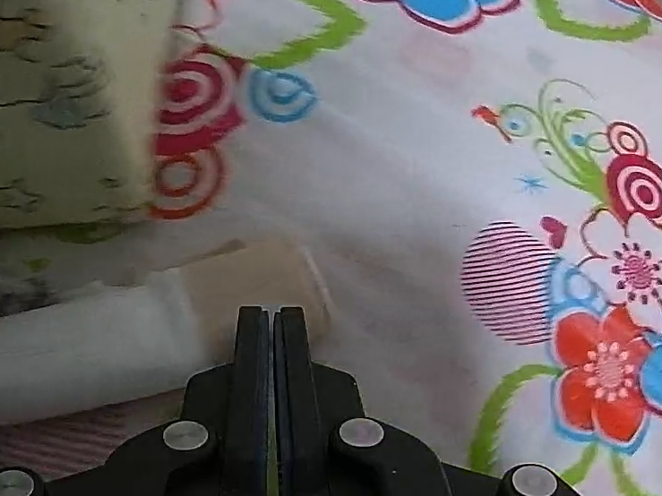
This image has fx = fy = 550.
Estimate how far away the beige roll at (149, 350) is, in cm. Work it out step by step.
True size ≈ 2.8 cm
Edge pixels: (130, 285), (163, 394)
Size in the image = √((163 − 130)² + (394 − 285)²) = 114 px
Distance = focal length × true size / size in the image = 550 × 2.8 / 114 = 13.5 cm
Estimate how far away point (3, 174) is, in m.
0.135
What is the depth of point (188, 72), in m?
0.201
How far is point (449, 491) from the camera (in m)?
0.063
